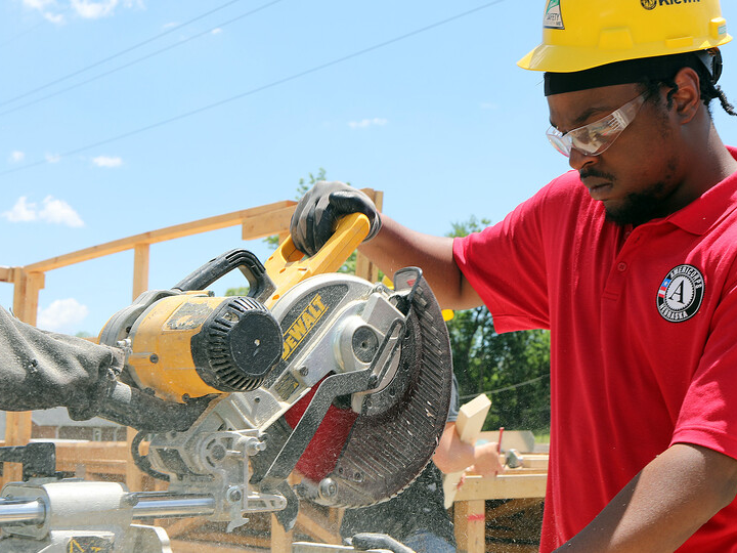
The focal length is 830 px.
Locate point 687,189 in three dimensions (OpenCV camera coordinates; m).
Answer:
(0.60, -0.16, 1.56)

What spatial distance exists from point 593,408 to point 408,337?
414 mm

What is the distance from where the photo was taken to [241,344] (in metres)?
1.39

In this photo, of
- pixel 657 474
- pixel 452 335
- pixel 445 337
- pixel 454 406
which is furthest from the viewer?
pixel 452 335

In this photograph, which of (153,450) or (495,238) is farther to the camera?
(495,238)

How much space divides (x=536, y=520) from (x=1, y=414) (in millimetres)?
9583

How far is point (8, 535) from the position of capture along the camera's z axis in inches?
47.5

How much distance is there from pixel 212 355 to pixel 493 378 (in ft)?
86.7

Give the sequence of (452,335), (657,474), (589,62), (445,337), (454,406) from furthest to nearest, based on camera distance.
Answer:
1. (452,335)
2. (454,406)
3. (445,337)
4. (589,62)
5. (657,474)

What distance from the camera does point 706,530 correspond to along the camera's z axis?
138cm

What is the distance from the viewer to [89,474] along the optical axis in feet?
18.3

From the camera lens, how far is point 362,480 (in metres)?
1.68

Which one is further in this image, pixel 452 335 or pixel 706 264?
pixel 452 335

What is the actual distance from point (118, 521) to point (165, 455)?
0.80 feet

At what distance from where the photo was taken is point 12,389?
122 centimetres

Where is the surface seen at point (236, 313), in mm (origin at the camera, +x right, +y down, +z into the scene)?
(-222, 63, 1405)

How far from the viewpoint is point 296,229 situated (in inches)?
76.4

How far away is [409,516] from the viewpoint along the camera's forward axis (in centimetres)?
291

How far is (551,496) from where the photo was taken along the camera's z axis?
173cm

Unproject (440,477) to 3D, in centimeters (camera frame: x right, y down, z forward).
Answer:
(28, 77, 317)

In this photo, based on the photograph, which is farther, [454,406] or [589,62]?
[454,406]

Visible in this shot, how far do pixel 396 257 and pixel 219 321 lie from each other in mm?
777

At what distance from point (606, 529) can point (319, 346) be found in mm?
649
